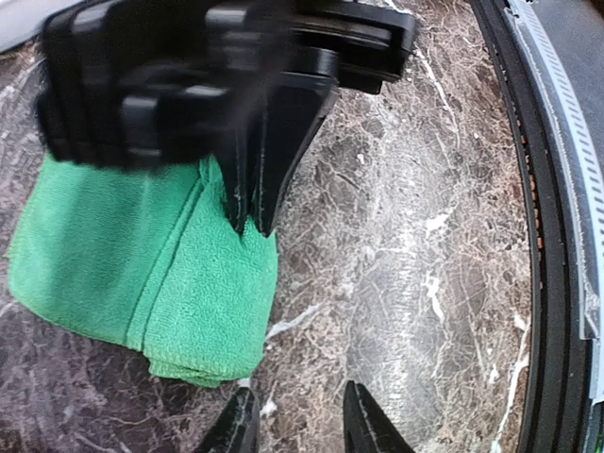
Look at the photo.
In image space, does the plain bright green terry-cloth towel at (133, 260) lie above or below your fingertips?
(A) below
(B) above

B

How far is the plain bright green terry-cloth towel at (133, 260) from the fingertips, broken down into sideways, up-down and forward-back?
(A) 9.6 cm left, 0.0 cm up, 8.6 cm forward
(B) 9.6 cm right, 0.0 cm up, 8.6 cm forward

A

